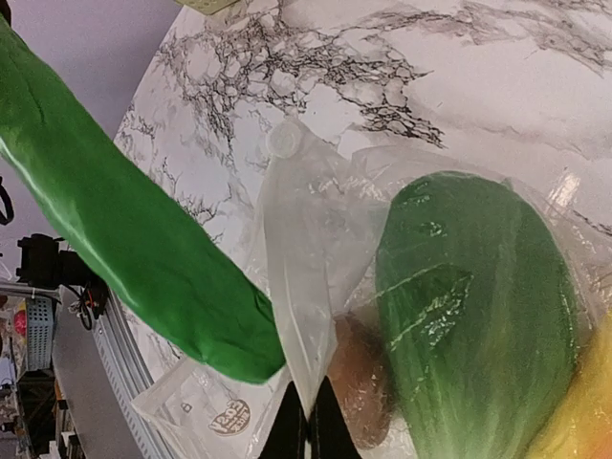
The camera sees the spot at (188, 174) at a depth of 36 centimeters.
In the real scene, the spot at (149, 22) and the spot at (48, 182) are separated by 64 centimeters, point to point.
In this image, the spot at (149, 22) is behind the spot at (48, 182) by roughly 45 centimeters.
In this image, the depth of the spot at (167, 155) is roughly 40 centimeters.
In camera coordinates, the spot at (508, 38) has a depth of 16 centimeters.
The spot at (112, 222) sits 8 centimeters from the camera.
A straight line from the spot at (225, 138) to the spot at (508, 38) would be 27 centimeters long.
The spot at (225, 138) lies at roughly 32 centimeters from the camera.
